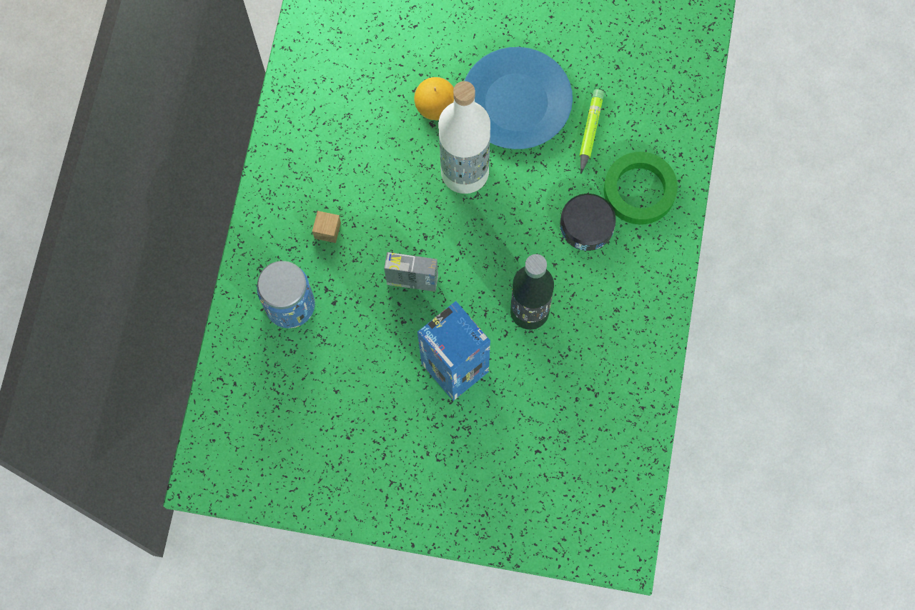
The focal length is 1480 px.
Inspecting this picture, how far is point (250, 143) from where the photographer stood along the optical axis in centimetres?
236.8

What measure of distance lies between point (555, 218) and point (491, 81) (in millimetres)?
253

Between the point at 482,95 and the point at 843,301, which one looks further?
the point at 843,301

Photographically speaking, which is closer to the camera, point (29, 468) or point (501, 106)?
point (29, 468)

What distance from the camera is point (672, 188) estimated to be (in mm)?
2314

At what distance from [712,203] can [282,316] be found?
1272 millimetres

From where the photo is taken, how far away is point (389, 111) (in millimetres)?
2381

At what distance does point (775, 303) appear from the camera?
10.186ft

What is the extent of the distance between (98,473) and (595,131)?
38.31 inches

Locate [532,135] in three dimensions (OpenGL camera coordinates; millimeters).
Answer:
(119, 270, -2355)

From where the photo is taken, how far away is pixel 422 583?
294.7 cm

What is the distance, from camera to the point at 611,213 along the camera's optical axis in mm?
2291

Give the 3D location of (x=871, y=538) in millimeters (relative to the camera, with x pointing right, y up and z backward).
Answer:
(828, -466, -2964)

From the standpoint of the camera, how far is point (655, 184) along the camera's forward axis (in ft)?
7.682

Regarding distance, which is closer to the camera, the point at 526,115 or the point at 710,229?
the point at 526,115

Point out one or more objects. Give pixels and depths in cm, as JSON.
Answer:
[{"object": "box", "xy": [411, 271], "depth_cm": 221.6}]

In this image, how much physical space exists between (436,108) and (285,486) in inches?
24.83

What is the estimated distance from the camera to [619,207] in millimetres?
2306
